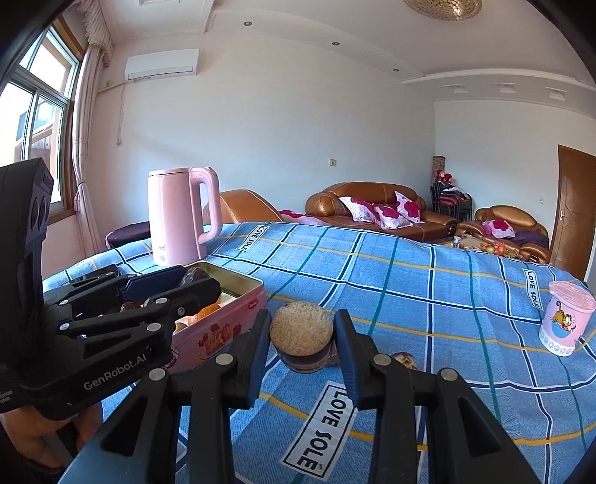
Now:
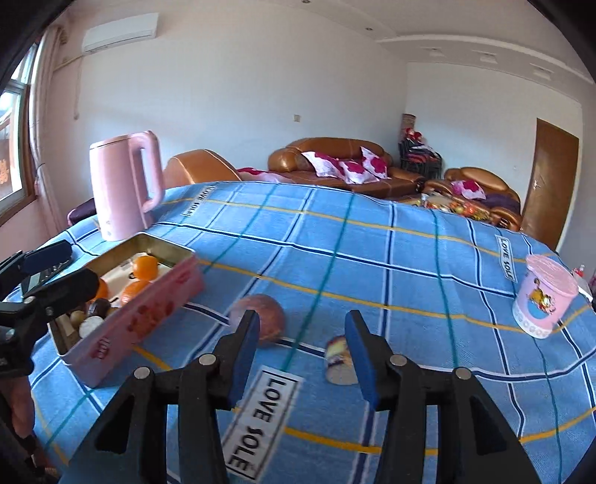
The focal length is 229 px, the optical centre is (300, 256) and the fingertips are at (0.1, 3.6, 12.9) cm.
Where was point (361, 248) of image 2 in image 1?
[407, 286]
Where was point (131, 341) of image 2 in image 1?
[200, 355]
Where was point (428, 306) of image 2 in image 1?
[466, 333]
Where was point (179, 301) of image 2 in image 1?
[246, 325]
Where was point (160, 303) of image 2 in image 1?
[229, 325]
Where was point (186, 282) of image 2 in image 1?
[253, 308]
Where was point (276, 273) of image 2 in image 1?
[334, 306]
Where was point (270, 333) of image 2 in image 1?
[332, 354]
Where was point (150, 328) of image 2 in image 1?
[219, 346]
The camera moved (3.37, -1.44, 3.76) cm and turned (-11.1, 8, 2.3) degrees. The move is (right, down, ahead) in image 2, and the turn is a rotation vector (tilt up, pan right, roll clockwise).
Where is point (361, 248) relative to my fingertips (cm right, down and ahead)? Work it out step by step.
Same point in image 1: (407, 286)
Lens distortion: too large to triangulate
Depth by eye: about 32.5 cm
Right of the camera: about 8.9 cm
Down from the camera: about -1.1 cm
Offset = (right, down, depth) - fingertips = (8.9, -1.1, 32.5) - (0.1, 3.6, 12.9) = (8.8, -4.7, 19.6) cm
Between the fingers? no
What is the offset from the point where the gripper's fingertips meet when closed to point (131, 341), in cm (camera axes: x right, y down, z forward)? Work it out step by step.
Same point in image 1: (200, 355)
Lens distortion: too large to triangulate
Depth by eye: about 16.6 cm
Right of the camera: about -16.5 cm
Down from the camera: about 8.2 cm
Offset = (right, down, depth) - fingertips = (-16.5, 8.2, 16.6) - (0.1, 3.6, 12.9) = (-16.6, 4.6, 3.7) cm
Between the fingers? no
